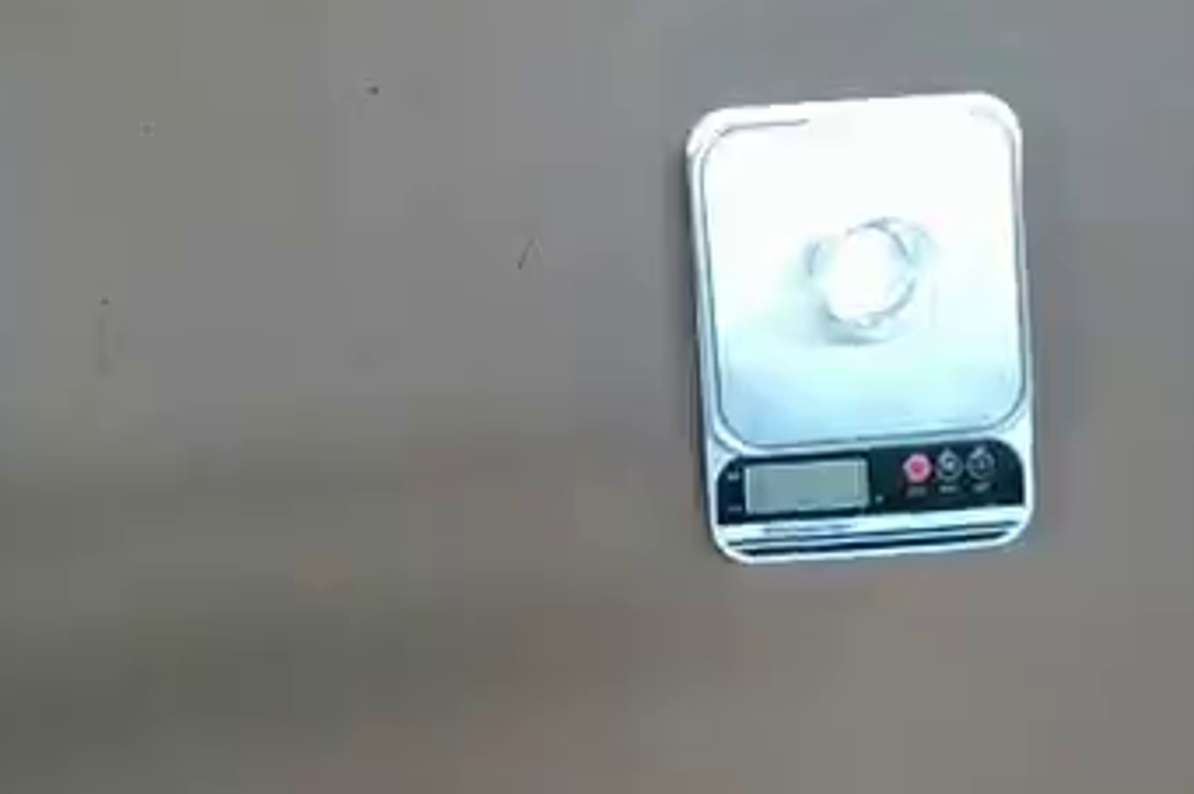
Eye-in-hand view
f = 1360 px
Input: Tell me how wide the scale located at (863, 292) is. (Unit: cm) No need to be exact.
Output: 14cm
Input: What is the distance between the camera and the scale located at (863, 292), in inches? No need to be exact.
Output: 23in
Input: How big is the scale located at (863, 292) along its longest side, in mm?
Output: 202mm
